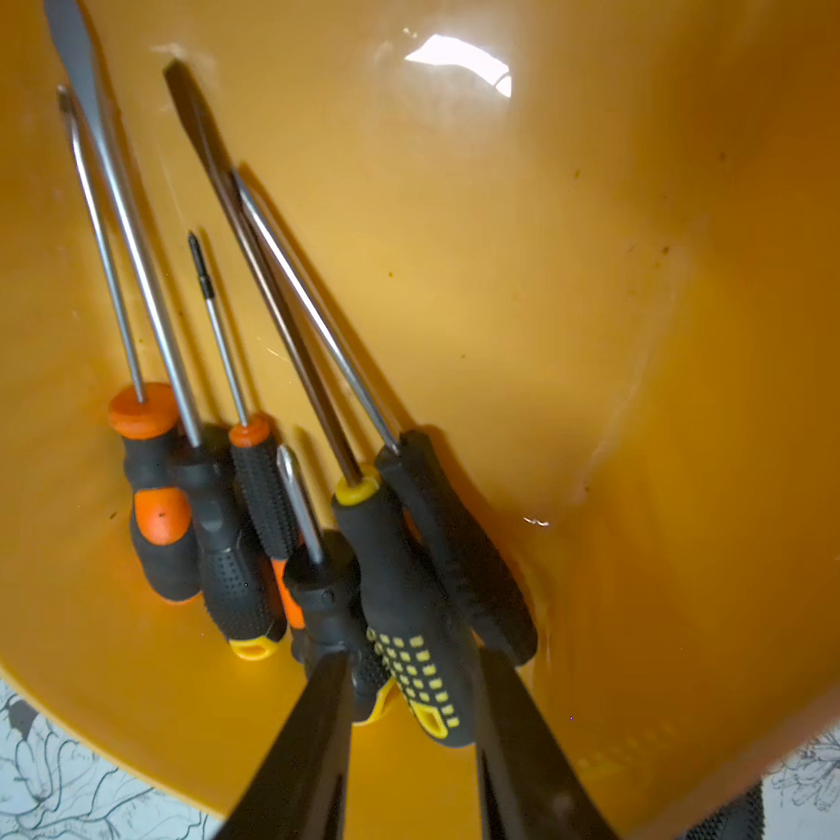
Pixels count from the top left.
**Figure out the distance from the fingertips to the screwdriver at (323, 579). Answer in inches.**
2.1 inches

